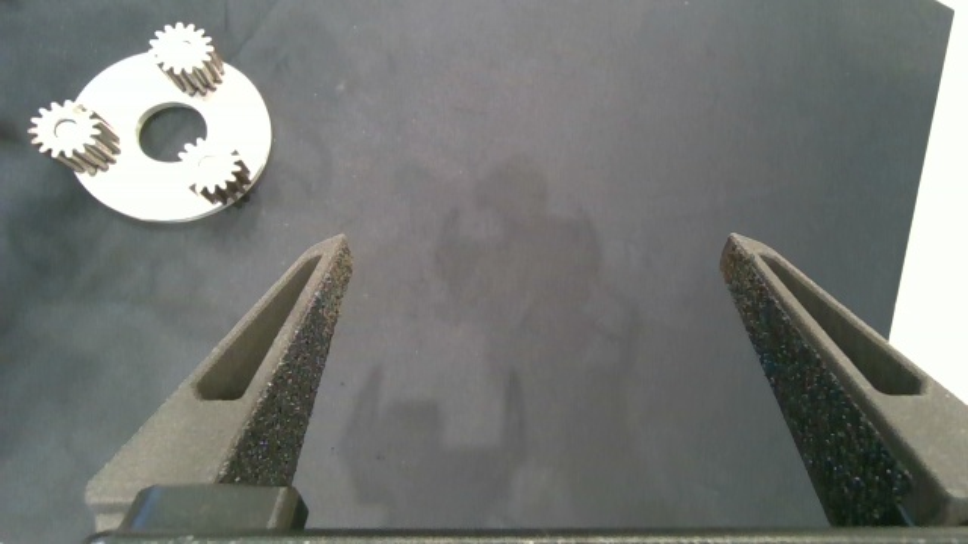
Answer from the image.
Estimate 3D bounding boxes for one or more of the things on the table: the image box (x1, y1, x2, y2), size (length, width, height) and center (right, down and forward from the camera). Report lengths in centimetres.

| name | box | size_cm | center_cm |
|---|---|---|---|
| silver planetary gear carrier | [29, 23, 272, 222] | [13.8, 13.4, 4.0] | [-23.0, -10.7, 35.5] |

